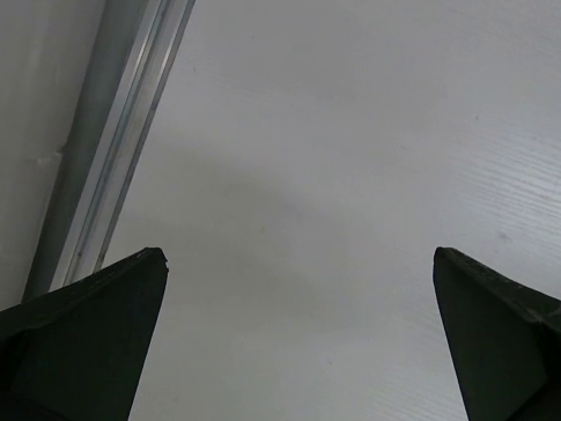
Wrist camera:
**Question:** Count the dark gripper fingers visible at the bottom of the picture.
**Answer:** There are two dark gripper fingers.

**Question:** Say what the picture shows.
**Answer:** Two dark gripper fingers reach in over a plain pale grey surface, with a shiny straight strip running along its left side.

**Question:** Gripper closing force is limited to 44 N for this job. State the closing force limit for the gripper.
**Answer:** The gripper's closing force is limited to 44 N.

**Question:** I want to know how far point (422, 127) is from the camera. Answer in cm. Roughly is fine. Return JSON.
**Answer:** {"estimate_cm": 28}

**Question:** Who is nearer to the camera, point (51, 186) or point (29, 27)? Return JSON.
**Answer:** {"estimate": "point (29, 27)"}

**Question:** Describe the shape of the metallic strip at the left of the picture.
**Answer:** Long, straight and narrow

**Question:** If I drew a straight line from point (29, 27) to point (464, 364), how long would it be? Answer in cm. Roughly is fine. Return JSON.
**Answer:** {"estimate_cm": 34}

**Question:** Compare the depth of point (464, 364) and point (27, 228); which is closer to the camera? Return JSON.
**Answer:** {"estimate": "point (464, 364)"}

